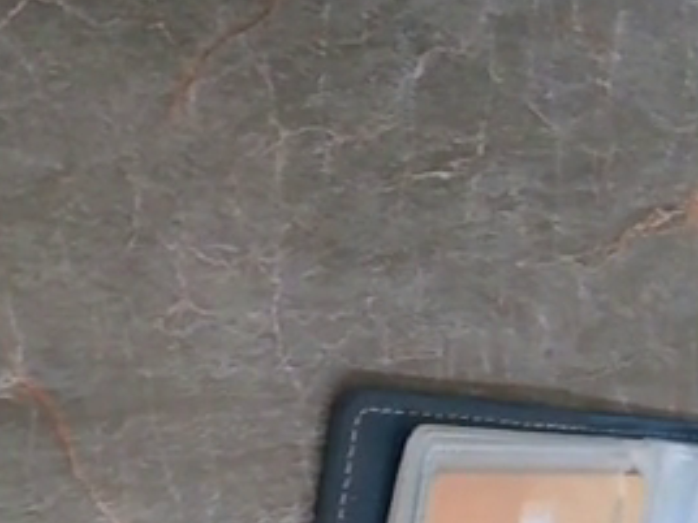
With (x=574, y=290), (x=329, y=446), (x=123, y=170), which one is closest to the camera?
(x=123, y=170)

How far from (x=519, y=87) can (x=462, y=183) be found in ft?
0.07

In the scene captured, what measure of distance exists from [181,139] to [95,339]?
0.04 meters

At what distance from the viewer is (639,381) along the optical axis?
230mm

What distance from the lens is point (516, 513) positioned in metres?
0.20

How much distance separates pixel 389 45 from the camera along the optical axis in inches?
7.50

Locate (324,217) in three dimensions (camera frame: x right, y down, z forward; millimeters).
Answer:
(-5, -8, 186)

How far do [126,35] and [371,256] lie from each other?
0.06m

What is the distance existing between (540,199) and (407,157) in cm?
3.3

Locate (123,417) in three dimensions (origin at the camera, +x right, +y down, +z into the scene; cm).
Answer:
(-3.8, 2.6, 16.7)

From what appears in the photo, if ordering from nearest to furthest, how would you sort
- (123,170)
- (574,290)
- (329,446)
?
1. (123,170)
2. (329,446)
3. (574,290)

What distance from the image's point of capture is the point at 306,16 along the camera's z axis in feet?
0.59

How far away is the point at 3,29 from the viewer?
0.505 feet

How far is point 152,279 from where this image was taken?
169 mm

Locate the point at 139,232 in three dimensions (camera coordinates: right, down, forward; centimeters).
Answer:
(-3.4, -0.5, 16.7)

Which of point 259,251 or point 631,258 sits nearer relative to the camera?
point 259,251

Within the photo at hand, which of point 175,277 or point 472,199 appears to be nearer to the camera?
point 175,277

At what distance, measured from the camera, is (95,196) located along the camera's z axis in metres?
0.16

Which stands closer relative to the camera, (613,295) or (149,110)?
(149,110)

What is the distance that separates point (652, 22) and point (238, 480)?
0.12 m

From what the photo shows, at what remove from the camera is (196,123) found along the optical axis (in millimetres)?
172

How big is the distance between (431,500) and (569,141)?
77 millimetres

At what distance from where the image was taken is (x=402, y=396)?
0.639ft
